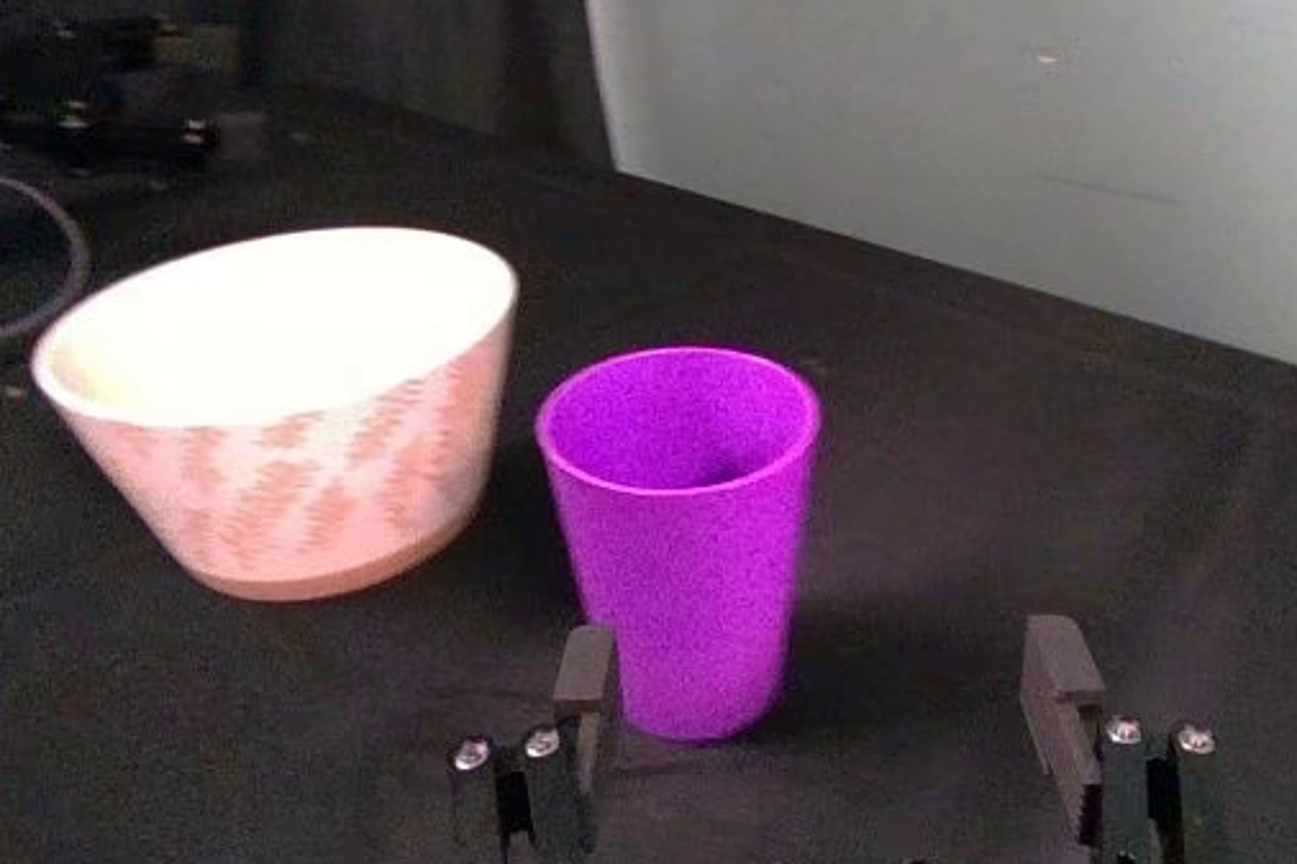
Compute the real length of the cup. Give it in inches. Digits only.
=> 3.7
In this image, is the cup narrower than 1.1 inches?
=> No
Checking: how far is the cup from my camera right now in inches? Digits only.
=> 8.5
